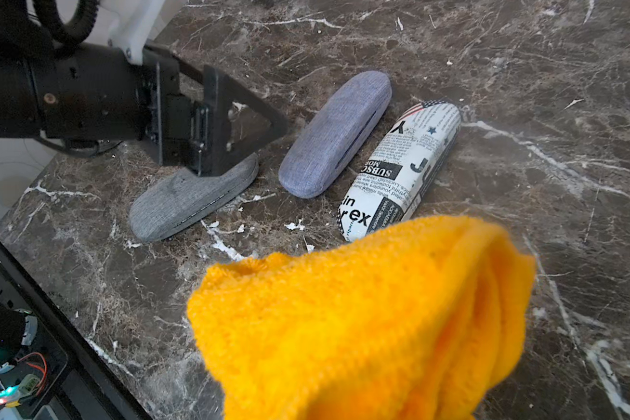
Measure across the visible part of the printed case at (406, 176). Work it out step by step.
Actual size ≈ 6.2 cm
Edges: (372, 154), (427, 190)
Size in pixels = √((427 - 372)² + (190 - 154)²) = 66 px
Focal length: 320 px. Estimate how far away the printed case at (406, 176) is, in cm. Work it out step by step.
Distance from the camera = focal length · actual size / size in pixels = 320 · 6.2 / 66 = 30.1 cm
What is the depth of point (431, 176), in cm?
30.3
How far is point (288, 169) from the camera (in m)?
0.337
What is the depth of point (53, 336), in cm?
37.4
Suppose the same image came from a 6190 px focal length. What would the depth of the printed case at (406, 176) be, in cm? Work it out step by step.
Distance from the camera = focal length · actual size / size in pixels = 6190 · 6.2 / 66 = 581.5 cm
